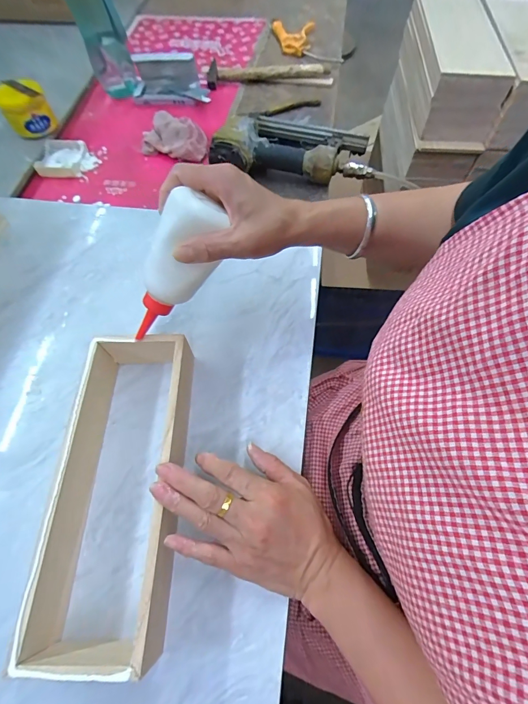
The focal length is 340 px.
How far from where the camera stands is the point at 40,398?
15.62 inches

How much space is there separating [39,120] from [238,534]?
74.3 centimetres

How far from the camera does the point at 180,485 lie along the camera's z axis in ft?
0.944

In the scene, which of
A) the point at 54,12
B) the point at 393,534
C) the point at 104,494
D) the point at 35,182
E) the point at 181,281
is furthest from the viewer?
the point at 54,12

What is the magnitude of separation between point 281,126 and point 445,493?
0.658 m

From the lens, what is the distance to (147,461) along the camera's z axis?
0.360 meters

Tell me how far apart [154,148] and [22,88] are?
9.05 inches

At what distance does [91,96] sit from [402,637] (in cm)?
95.0

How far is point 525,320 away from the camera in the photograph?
0.476 feet

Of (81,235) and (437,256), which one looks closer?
(437,256)

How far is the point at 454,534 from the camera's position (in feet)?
0.492

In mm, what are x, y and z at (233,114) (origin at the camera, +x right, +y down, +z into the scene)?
(-57, -449, 642)

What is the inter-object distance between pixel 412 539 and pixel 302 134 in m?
0.637

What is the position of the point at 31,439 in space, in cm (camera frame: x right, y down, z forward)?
(-25.8, 9.7, 37.8)

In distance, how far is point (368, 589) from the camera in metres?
0.271

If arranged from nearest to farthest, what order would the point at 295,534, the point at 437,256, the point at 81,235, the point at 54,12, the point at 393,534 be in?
the point at 393,534 < the point at 437,256 < the point at 295,534 < the point at 81,235 < the point at 54,12

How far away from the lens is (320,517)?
11.95 inches

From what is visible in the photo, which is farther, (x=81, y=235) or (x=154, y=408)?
(x=81, y=235)

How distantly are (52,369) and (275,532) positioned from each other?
32.4cm

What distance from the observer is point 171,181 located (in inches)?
11.51

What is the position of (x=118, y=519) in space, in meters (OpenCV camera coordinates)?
(-0.145, 0.167, 0.339)

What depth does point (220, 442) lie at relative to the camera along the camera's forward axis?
0.368 meters
